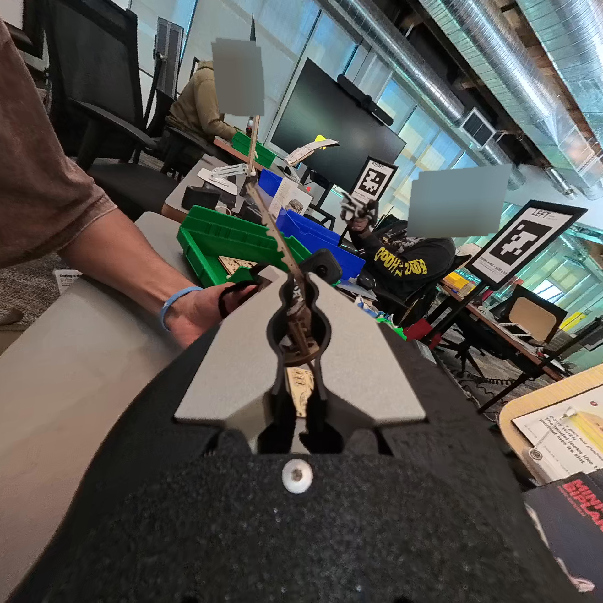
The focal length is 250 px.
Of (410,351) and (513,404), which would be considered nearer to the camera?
(410,351)

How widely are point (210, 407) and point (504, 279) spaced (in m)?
1.062

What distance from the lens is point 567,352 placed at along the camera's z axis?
5.693 ft

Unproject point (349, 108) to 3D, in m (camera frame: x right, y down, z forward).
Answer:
(0.618, -2.474, 3.243)

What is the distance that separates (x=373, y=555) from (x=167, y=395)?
0.191ft

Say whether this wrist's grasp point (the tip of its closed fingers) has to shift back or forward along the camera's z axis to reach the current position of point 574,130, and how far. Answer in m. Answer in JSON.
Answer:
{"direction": "forward", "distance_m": 3.119}

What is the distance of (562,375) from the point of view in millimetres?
1745

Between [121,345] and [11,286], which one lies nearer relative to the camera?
[121,345]

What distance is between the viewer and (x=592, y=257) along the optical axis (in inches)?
190.66

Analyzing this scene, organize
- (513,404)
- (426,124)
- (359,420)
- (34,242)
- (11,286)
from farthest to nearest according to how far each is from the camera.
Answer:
(426,124) > (11,286) > (513,404) > (34,242) > (359,420)

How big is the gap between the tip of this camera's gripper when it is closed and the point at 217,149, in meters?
1.949

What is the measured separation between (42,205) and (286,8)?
17.479 ft

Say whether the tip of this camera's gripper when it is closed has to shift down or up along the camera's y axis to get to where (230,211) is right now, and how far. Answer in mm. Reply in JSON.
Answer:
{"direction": "up", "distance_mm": 295}

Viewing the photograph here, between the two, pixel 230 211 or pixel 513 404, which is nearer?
pixel 513 404

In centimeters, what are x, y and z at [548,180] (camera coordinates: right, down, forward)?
(457.5, -224.5, 468.0)

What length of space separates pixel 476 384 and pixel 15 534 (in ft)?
10.145

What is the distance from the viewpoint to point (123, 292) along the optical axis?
345mm

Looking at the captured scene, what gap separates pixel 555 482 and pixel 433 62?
571.1 cm

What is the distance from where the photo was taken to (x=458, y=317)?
266.1 cm

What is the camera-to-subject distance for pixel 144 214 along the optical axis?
1.881 feet

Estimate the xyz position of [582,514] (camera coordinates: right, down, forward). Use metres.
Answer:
(0.292, 0.222, 0.263)

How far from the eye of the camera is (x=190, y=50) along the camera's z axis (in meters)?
3.696

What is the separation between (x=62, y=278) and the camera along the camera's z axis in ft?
2.100

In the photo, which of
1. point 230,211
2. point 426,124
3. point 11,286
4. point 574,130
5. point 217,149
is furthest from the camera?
point 426,124

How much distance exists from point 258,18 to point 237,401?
550.8cm

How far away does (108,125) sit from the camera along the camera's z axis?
0.802 m

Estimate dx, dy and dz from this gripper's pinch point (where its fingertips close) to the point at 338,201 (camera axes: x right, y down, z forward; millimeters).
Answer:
(714, -1925, 4738)
